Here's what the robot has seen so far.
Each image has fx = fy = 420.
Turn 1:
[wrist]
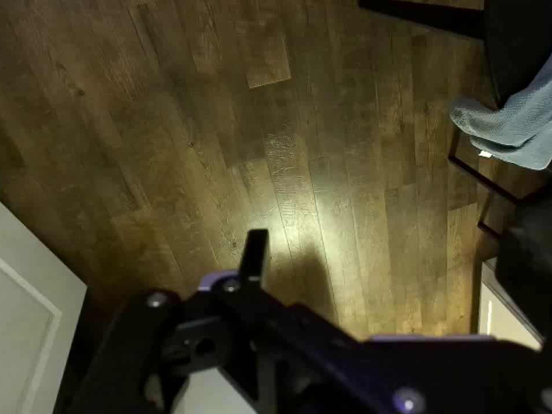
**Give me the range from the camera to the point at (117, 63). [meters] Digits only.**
1.32

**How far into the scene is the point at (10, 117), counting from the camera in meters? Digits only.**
1.34

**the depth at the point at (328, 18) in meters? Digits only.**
1.37

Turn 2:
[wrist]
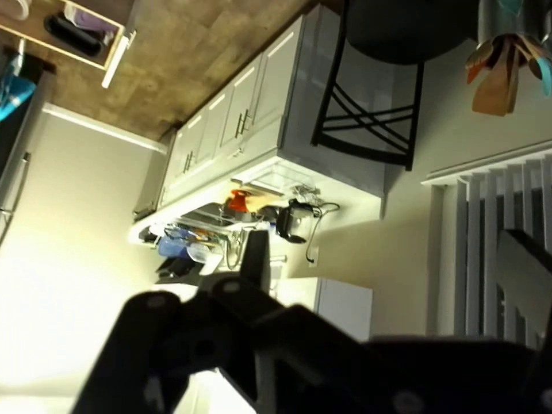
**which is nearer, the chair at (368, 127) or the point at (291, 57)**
chair at (368, 127)

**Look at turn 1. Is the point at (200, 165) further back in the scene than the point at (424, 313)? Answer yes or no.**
No.

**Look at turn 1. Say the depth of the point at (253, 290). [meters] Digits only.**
0.12

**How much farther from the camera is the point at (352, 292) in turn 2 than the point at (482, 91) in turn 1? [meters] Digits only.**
0.44

